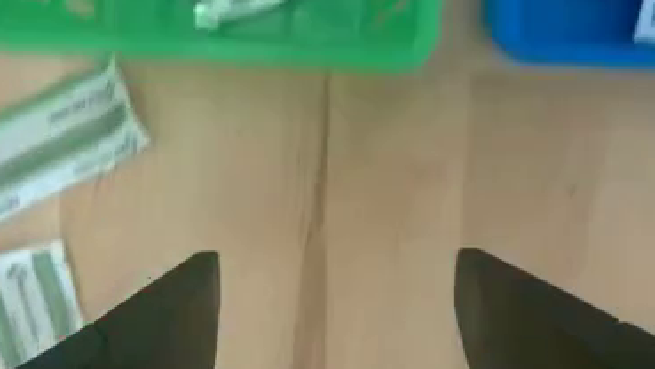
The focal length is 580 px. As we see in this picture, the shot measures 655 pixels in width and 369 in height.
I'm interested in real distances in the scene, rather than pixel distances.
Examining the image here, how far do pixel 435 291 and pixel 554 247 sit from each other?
0.043m

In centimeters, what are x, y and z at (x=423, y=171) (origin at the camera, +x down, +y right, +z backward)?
(-0.5, 3.2, -19.8)

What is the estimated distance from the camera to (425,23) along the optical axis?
137 mm

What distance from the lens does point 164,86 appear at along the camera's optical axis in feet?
0.635

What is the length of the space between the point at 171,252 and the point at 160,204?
1.7 cm

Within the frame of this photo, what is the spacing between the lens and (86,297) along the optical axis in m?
0.200

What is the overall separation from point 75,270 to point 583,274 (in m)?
0.175

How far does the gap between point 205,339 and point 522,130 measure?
142mm

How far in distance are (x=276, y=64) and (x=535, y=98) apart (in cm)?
8.7

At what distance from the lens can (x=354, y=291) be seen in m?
0.201

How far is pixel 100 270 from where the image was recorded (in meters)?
0.199

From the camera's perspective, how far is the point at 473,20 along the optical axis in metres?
0.193

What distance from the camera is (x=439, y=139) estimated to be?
19.7 cm

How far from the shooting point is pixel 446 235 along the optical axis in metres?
0.200

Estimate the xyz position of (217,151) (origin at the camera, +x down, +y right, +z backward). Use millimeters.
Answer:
(-11, -38, -196)

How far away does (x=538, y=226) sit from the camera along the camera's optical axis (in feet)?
0.656

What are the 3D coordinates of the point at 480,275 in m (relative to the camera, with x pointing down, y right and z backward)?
(0.015, 0.025, -0.098)

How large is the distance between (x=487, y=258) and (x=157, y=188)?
12.8cm
